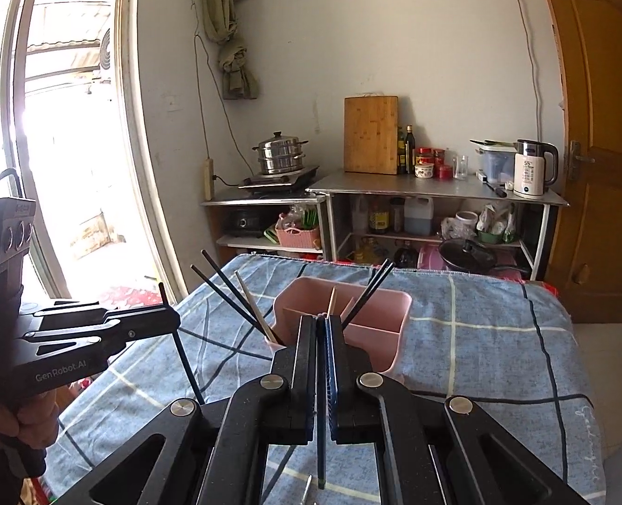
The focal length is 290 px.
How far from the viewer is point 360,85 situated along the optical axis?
1.401 metres

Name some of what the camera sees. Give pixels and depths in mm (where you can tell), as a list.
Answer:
- black chopstick (320,429)
- table (482,326): 409 mm

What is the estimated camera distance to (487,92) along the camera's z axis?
112.8cm

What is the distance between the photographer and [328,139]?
1607 millimetres

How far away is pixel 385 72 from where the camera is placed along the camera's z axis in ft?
4.305

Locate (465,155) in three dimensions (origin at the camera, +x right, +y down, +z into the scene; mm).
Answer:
(830, -525, 1323)

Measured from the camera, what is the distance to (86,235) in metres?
3.018

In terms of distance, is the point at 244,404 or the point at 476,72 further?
the point at 476,72

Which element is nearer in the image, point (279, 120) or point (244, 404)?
point (244, 404)

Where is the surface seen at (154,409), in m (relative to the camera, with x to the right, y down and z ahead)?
(-0.232, 0.230, 0.330)

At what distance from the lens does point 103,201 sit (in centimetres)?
303.4

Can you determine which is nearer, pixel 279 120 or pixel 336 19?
pixel 336 19

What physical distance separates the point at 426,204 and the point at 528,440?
1.345 metres

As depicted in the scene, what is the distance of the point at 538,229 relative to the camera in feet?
3.429

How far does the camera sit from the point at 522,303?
0.424 m

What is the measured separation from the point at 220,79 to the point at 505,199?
166.7cm

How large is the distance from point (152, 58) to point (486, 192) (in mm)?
1710

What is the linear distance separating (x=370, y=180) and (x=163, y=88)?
3.849ft
